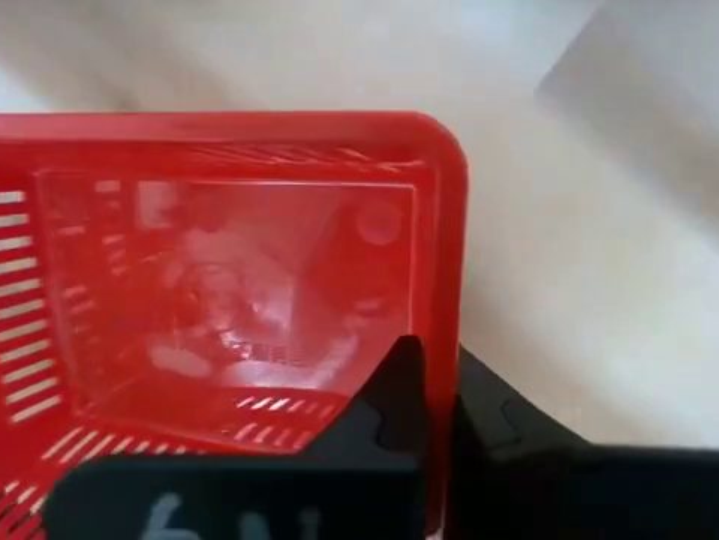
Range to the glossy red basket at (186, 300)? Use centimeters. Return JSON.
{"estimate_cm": 15.4}

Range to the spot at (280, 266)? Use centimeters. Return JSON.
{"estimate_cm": 14.5}

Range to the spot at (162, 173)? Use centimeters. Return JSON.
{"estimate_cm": 14.4}

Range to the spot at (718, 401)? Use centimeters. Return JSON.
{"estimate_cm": 13.7}

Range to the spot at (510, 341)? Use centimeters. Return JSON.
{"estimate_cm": 14.4}

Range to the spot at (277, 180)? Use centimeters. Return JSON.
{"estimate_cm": 13.9}

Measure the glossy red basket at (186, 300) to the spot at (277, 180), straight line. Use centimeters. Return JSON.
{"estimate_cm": 4.9}

